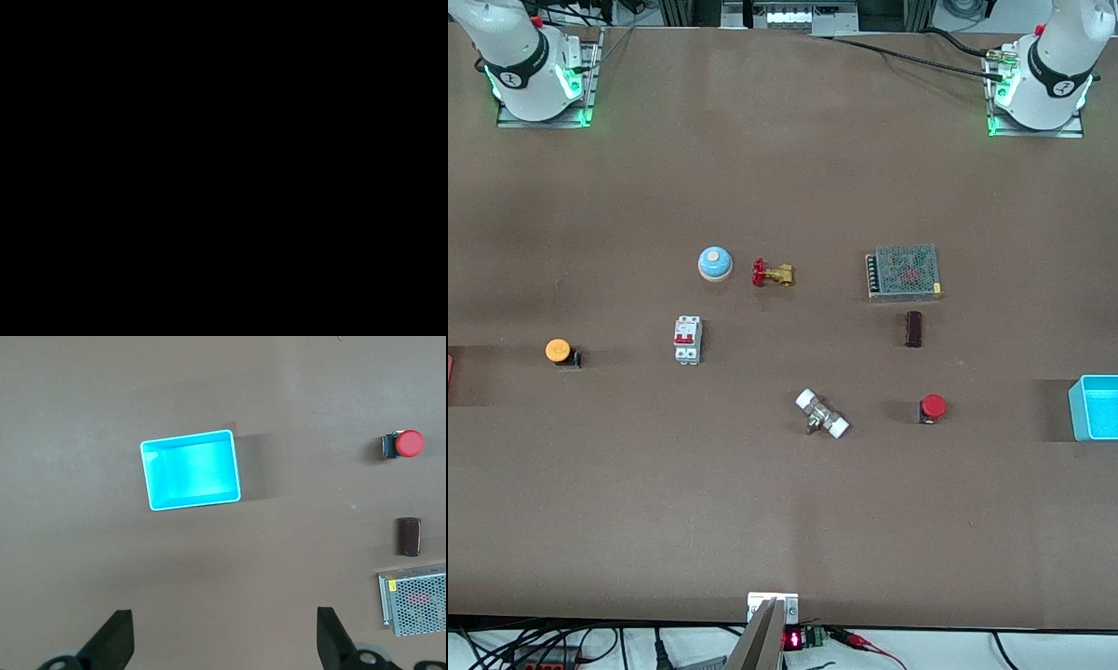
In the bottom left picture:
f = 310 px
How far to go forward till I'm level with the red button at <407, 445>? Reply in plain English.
0.291 meters or so.
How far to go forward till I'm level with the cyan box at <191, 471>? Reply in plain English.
0.394 meters or so.
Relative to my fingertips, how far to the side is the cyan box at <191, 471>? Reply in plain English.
Roughly 0.086 meters left for the cyan box at <191, 471>.
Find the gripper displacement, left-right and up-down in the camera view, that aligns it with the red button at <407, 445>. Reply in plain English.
Needs 0.241 meters right and 0.112 meters up to point at the red button at <407, 445>.
